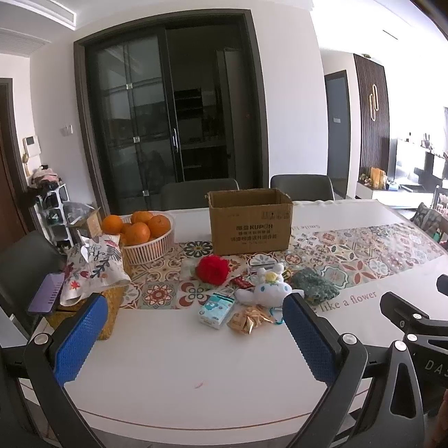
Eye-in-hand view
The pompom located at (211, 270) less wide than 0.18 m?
yes
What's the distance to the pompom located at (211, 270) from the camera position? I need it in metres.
0.484 m
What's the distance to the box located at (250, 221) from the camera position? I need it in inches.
21.9 in
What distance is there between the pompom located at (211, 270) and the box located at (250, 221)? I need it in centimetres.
17.5 cm
